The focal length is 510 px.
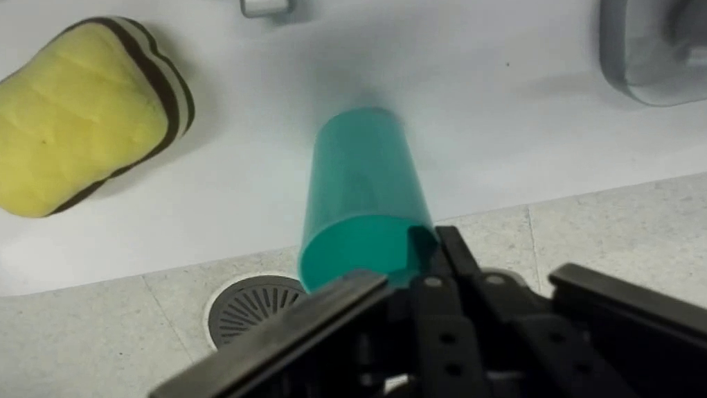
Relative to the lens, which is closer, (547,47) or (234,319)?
(547,47)

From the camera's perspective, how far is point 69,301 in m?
0.86

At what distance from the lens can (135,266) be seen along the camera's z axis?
10.21 inches

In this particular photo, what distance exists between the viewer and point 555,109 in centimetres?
21.4

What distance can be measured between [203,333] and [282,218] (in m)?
0.71

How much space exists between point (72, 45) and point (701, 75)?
8.43 inches

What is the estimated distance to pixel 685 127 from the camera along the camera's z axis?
215 millimetres

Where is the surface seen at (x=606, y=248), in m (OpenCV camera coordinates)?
(0.378, 0.074, 0.759)

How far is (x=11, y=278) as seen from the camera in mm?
266

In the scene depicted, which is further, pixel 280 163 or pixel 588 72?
pixel 280 163

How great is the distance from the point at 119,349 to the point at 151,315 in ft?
0.35

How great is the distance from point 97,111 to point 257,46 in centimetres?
6.8

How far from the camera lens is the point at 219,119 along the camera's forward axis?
0.22 m

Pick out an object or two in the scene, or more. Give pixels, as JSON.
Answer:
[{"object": "cup", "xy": [364, 166]}]

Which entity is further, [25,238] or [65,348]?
[65,348]

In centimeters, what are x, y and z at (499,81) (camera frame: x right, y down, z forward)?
(6.0, -4.8, 20.9)

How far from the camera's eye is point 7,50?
0.21 m

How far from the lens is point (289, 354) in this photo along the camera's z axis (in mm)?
94
